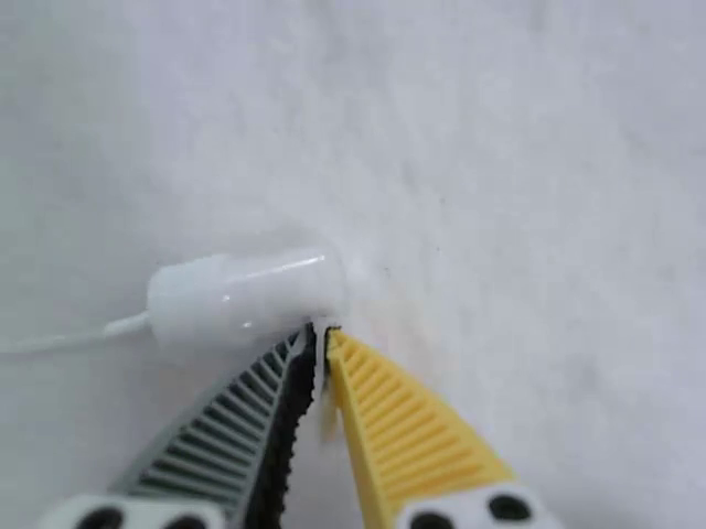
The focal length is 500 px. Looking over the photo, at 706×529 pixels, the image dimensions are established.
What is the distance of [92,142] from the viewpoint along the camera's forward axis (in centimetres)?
14.4

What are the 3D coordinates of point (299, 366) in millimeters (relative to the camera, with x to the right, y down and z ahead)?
(-13, 24, 117)

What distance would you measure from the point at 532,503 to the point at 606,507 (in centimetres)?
10.2

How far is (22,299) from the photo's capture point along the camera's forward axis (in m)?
0.158

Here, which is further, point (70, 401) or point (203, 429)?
point (70, 401)

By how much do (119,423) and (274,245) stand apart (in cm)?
8.4

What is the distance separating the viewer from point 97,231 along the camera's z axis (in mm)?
151

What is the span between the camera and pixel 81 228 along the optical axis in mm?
151

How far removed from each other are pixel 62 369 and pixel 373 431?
0.389ft

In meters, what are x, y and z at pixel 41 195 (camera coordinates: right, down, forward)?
(-0.093, -0.021, 0.148)

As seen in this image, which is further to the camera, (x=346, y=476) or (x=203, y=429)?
(x=346, y=476)

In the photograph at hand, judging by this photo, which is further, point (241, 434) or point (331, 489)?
point (331, 489)

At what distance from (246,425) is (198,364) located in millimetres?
64

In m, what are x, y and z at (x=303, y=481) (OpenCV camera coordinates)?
(-0.017, 0.070, 0.163)

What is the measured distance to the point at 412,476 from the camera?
0.299ft

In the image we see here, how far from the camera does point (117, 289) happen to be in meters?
0.155

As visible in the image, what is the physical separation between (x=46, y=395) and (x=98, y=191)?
0.244 feet

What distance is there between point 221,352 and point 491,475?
0.286ft

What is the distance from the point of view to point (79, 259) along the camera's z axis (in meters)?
0.153

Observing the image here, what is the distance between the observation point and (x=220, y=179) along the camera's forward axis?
144mm

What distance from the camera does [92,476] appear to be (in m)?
0.177
